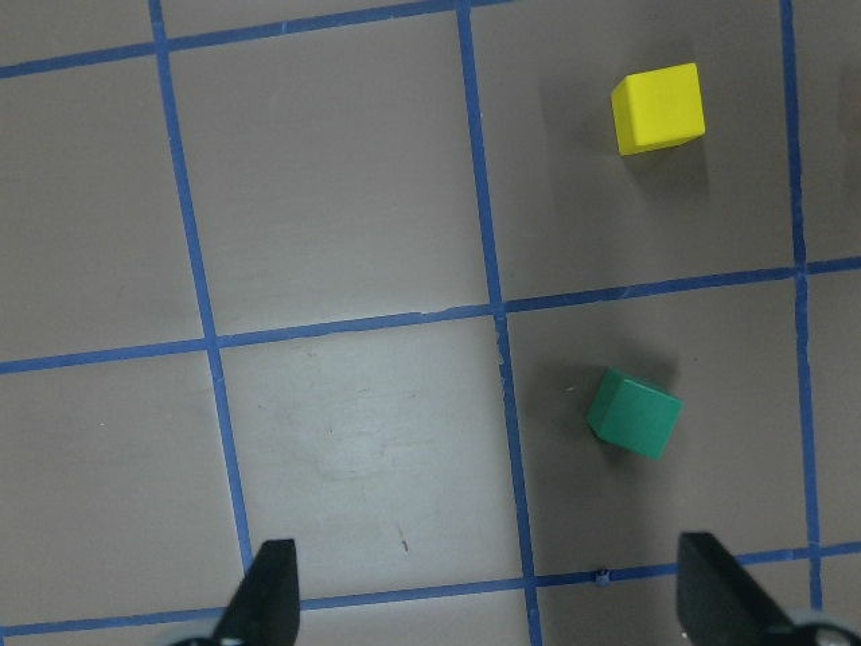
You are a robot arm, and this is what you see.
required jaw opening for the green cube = 6cm.
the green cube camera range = 46cm.
